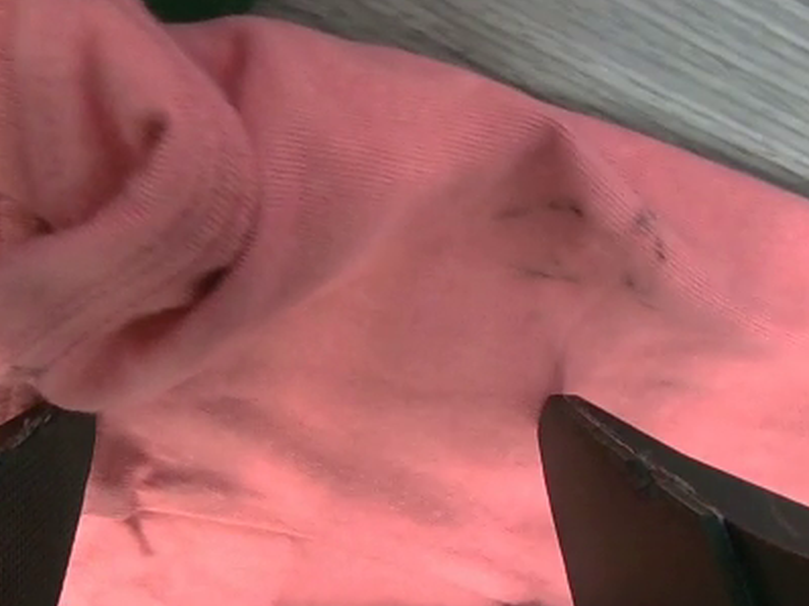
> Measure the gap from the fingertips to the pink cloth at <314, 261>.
4.3cm
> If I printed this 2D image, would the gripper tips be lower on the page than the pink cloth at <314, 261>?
yes
